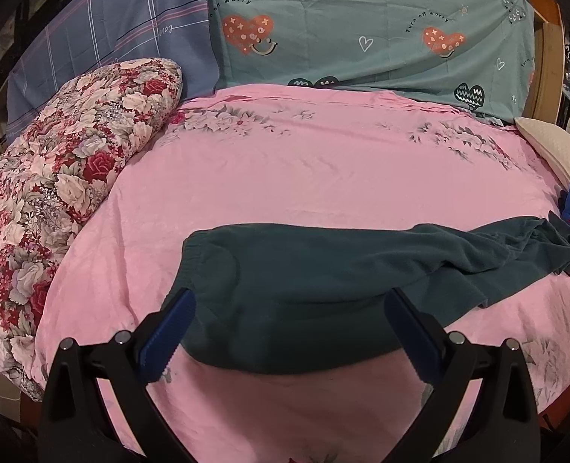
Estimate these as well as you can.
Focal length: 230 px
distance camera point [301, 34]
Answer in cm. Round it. 46 centimetres
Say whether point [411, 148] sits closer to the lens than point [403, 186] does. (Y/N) N
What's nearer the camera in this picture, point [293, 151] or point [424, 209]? point [424, 209]
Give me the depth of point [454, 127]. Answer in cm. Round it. 44 centimetres
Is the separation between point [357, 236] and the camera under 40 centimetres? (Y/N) Y
